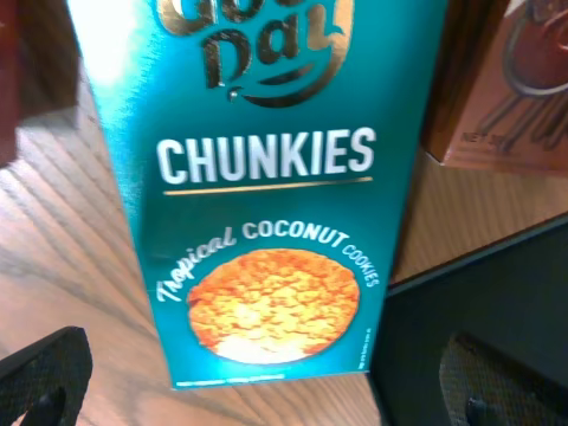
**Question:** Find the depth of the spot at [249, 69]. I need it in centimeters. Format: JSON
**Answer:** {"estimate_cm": 8.2}

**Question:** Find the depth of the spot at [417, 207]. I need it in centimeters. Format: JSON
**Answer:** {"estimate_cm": 16.4}

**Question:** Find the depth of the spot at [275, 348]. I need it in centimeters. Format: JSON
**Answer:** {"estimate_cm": 13.9}

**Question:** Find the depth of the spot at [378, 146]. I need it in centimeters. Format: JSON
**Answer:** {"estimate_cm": 9.8}

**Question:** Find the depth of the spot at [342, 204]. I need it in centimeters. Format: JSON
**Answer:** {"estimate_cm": 10.7}

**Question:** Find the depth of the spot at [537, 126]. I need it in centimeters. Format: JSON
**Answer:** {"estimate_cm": 12.2}

